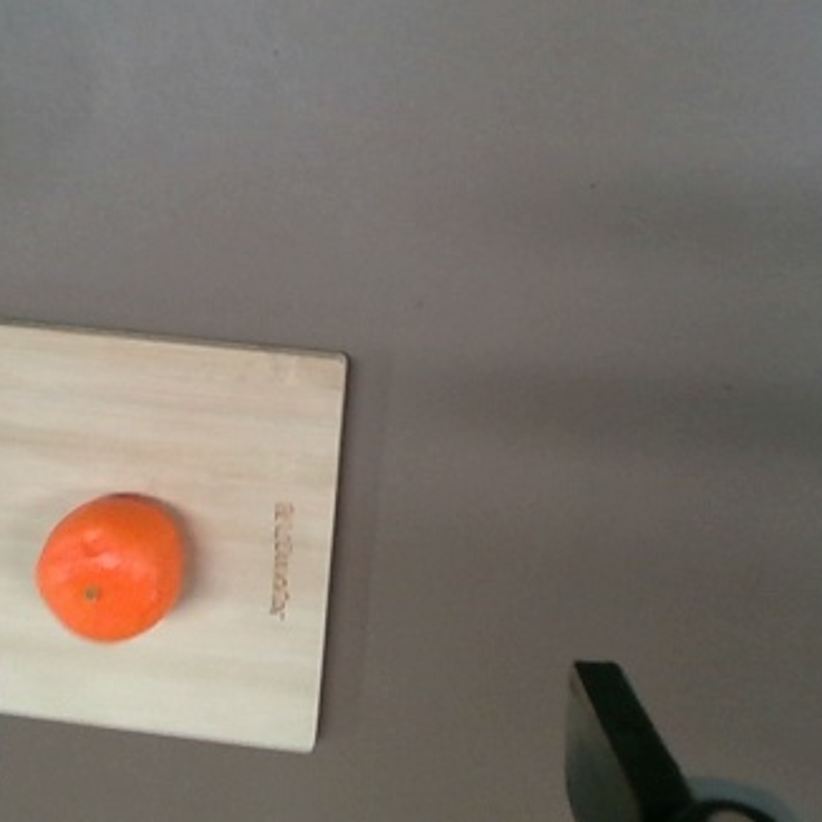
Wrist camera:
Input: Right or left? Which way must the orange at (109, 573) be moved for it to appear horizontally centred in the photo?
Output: Right
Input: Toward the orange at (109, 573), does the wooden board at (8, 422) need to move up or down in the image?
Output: Down
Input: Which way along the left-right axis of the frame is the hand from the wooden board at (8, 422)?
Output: Right
